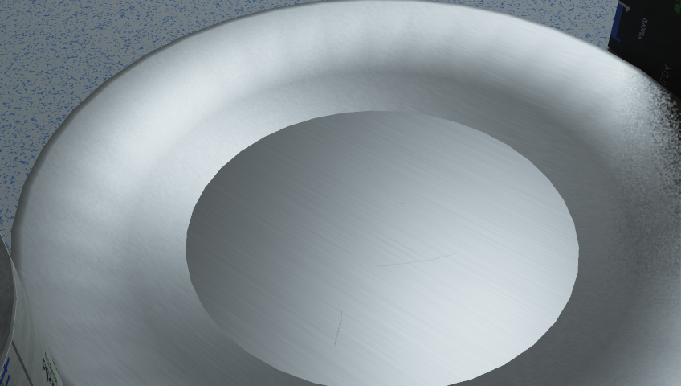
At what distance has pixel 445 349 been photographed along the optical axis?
0.726 feet

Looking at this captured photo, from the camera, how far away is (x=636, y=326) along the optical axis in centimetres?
21.6

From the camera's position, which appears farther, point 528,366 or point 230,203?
point 230,203

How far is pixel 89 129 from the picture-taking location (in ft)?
0.868

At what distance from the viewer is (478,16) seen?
0.309m

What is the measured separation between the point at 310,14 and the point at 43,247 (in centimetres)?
13.8

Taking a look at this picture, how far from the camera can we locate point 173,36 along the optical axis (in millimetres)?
345

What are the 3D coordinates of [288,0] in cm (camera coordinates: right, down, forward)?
(-2.3, -8.5, 36.6)

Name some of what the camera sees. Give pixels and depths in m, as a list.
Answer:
- plate [361, 208]: 0.262 m

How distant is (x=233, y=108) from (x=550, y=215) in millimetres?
115

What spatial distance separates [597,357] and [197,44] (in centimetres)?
17.4

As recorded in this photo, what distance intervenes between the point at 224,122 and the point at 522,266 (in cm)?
11.4

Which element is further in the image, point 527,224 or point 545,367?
point 527,224

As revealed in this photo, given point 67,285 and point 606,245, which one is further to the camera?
point 606,245

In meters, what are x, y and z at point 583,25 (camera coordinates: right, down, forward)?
(0.102, -0.070, 0.348)

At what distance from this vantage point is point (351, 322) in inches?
8.99

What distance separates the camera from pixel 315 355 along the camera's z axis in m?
0.220

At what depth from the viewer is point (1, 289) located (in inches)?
4.02
